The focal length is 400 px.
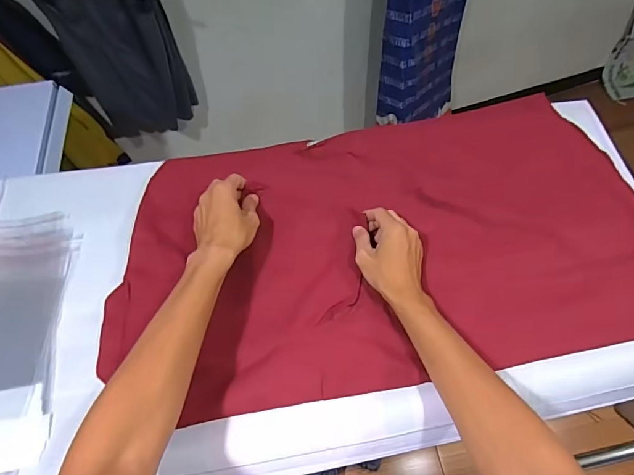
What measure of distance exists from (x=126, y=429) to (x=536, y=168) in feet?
1.995

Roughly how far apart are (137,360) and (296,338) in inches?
7.17

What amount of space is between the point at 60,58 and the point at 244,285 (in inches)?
45.65

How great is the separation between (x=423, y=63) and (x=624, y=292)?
1.249 meters

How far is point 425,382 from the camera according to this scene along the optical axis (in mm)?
448

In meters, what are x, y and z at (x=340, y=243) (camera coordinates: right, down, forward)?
(0.035, 0.010, 0.561)

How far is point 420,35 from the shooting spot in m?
1.400

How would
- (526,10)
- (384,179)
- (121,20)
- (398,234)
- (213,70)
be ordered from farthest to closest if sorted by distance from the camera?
1. (526,10)
2. (213,70)
3. (121,20)
4. (384,179)
5. (398,234)

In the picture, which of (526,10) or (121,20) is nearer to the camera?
(121,20)

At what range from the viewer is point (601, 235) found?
20.20 inches

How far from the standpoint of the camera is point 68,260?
23.16 inches

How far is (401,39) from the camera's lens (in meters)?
1.361

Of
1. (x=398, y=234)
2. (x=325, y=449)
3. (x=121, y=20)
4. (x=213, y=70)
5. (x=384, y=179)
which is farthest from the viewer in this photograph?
(x=213, y=70)

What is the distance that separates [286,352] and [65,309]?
308 mm

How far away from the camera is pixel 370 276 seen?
0.506 metres

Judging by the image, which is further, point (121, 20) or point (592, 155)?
point (121, 20)

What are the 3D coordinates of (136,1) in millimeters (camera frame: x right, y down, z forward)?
(-455, -598, 1098)

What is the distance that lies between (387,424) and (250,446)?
157 millimetres

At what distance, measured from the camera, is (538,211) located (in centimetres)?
54.3

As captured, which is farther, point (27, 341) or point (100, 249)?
point (100, 249)

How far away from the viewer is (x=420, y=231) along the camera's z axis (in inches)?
22.18

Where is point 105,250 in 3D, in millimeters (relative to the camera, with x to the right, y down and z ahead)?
(-299, 22, 592)

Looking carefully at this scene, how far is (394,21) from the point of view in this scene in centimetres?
135.3
